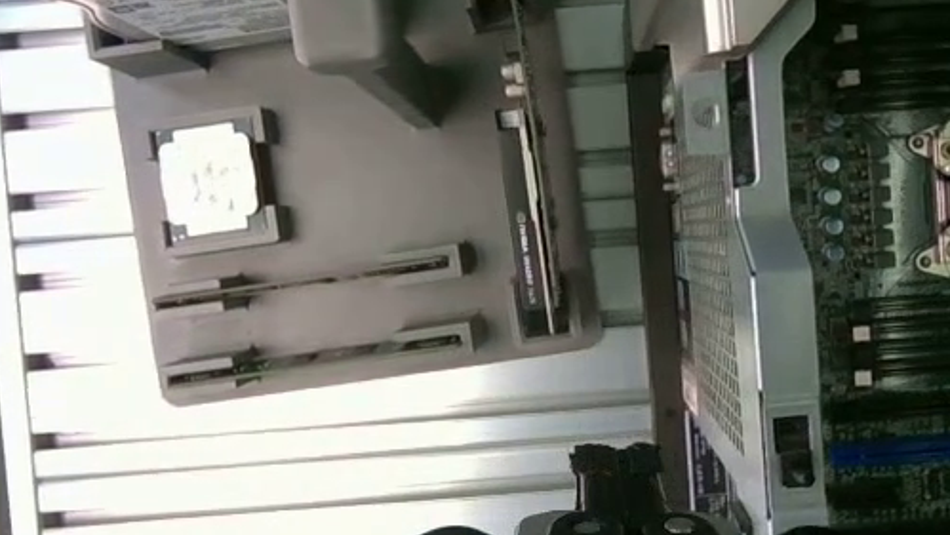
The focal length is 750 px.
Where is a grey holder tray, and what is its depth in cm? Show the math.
Pixel: (376, 189)
Edges: (132, 199), (569, 135)
Size in the image = sqrt((569 - 132)^2 + (199 - 135)^2) = 442 px
Actual size ≈ 21.4 cm
Depth = focal length * actual size / size in the image = 750 * 21.4 / 442 = 36.3 cm
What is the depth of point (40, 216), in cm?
36.9
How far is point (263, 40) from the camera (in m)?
0.348
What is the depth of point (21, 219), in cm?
36.9
